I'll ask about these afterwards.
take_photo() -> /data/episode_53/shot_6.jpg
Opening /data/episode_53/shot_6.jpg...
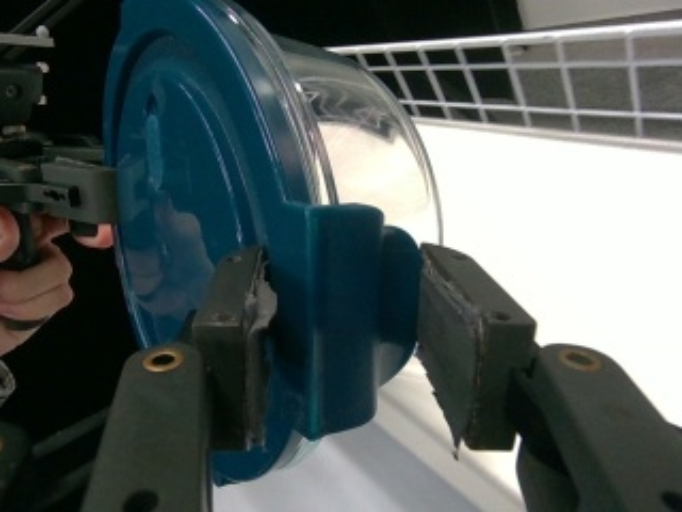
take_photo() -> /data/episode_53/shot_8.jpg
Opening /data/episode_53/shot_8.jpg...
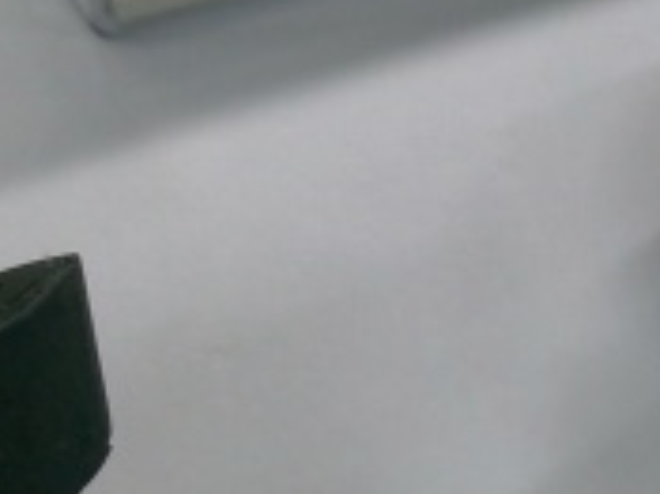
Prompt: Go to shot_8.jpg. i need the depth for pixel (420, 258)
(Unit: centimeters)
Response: About 19.0 cm.

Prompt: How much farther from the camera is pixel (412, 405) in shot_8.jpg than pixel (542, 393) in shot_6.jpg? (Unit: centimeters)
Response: 9.7 cm.

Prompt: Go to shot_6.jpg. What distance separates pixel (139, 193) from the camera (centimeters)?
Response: About 19.5 cm.

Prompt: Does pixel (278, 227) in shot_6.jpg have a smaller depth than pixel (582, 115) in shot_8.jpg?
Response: Yes.

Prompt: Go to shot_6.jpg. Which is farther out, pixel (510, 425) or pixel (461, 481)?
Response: Pixel (461, 481).

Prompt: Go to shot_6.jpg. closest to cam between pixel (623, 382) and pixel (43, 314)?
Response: Pixel (623, 382).

